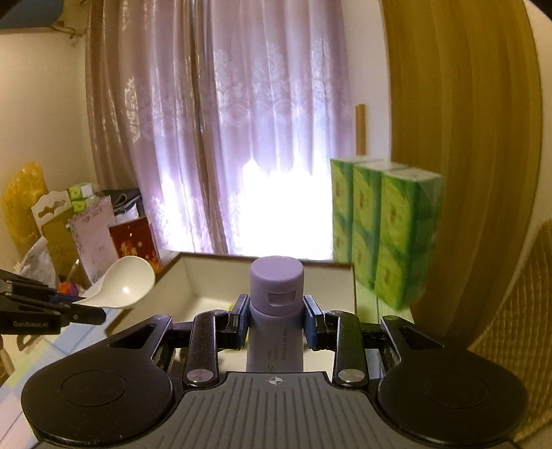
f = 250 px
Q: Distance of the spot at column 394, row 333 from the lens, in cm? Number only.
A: 7.6
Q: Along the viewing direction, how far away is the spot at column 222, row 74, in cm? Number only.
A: 122.3
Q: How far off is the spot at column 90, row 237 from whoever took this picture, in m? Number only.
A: 1.112
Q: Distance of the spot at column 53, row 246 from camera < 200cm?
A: Yes.
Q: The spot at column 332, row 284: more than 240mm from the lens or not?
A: Yes.
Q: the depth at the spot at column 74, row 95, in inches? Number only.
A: 52.2
